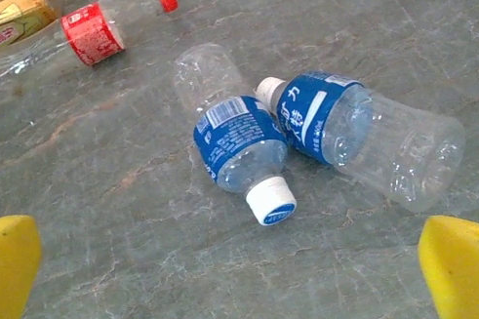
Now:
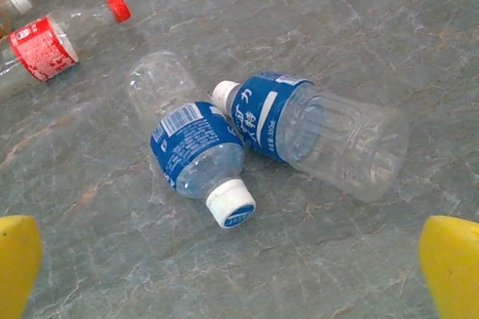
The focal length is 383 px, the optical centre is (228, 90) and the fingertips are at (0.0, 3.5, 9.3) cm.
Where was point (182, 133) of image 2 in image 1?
[227, 126]
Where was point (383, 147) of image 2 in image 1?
[435, 157]
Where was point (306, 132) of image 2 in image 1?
[355, 135]
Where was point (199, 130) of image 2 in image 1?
[244, 124]
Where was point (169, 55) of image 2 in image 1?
[216, 47]
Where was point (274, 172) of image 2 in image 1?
[315, 172]
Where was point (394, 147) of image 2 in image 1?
[447, 159]
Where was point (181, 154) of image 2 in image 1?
[225, 147]
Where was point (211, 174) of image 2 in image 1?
[253, 169]
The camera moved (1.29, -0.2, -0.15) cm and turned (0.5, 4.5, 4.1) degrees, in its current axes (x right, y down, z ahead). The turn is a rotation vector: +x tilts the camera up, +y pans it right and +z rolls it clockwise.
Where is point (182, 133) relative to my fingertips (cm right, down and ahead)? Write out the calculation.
Same point in image 1: (227, 126)
Lens distortion: small
Without the rotation = (227, 126) rotated by (-0.5, -4.5, -4.1) degrees = (200, 131)
Shift in x = 200 − 182 = 18 px
Pixels from centre = 200 − 228 = -28 px
Depth = (focal length × move right − pixels from centre × move ahead) / shift = (383 × 1.29 − (-28) × (-0.15)) / 18 = (494.07 − 4.2) / 18 = 489.87 / 18 = 27.2 cm
Right of the camera = (x − centre x) × depth / focal length = (182 − 228) × 27.2 / 383 = -3.3 cm
Down from the camera = (y − centre y) × depth / focal length = (133 − 90) × 27.2 / 383 = 3.1 cm
Offset = (right, down, depth) − fingertips = (-3.3, 3.1, 27.2) − (0.0, 3.5, 9.3) = (-3.3, -0.4, 17.9) cm
Between the fingers? no
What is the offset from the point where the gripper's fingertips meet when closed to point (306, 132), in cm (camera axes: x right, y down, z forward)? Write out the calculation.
Same point in image 1: (355, 135)
Lens distortion: small
Without the rotation = (355, 135) rotated by (-0.5, -4.5, -4.1) degrees = (325, 129)
Shift in x = 325 − 306 = 19 px
Pixels from centre = 325 − 228 = 97 px
Depth = (focal length × move right − pixels from centre × move ahead) / shift = (383 × 1.29 − 97 × (-0.15)) / 19 = (494.07 − (-14.55)) / 19 = 508.62 / 19 = 26.8 cm
Right of the camera = (x − centre x) × depth / focal length = (306 − 228) × 26.8 / 383 = 5.5 cm
Down from the camera = (y − centre y) × depth / focal length = (132 − 90) × 26.8 / 383 = 2.9 cm
Offset = (right, down, depth) − fingertips = (5.5, 2.9, 26.8) − (0.0, 3.5, 9.3) = (5.5, -0.6, 17.5) cm
Between the fingers? no
